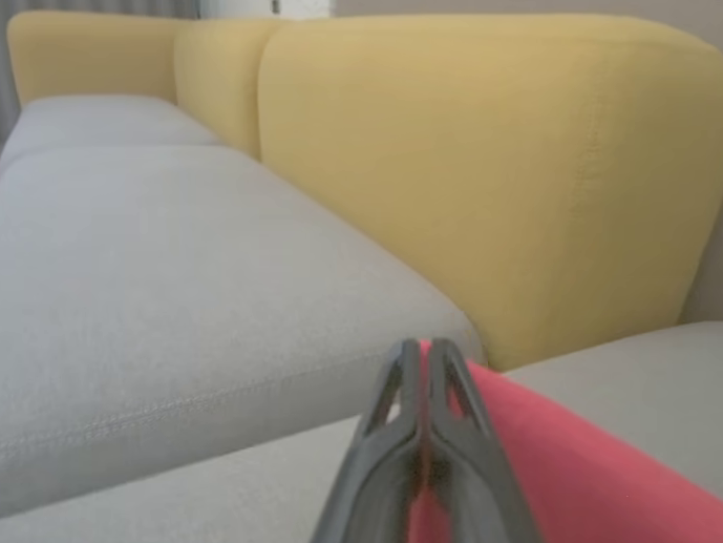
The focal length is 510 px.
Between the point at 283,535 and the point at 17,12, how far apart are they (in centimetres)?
358.8

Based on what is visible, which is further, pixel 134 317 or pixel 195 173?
pixel 195 173

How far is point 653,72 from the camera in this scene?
51.6cm

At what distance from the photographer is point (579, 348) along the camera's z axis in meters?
0.615

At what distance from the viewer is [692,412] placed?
0.376 m

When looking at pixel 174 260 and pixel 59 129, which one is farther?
pixel 59 129

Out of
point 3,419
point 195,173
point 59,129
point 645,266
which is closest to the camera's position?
point 3,419

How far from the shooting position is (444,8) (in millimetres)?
1185

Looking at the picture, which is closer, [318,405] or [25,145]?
[318,405]

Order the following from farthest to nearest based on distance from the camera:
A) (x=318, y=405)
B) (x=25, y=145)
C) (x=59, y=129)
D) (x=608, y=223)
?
(x=59, y=129), (x=25, y=145), (x=608, y=223), (x=318, y=405)

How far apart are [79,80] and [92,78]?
5.6cm

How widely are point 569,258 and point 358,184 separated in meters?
0.479

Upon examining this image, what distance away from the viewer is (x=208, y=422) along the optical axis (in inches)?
18.10

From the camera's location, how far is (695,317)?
710 millimetres

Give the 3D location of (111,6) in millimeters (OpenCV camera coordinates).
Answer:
(-1420, -1512, 3170)

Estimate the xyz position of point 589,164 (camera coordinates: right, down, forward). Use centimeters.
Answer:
(24.1, -11.4, 52.7)

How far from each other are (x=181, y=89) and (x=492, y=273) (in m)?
2.169

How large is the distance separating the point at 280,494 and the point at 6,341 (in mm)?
345

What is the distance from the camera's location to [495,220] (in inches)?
24.74

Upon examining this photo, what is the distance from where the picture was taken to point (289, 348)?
518 millimetres

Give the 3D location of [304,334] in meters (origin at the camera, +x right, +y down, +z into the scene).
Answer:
(-0.057, 0.066, 0.535)

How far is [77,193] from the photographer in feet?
2.992

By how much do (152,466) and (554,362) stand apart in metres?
0.371
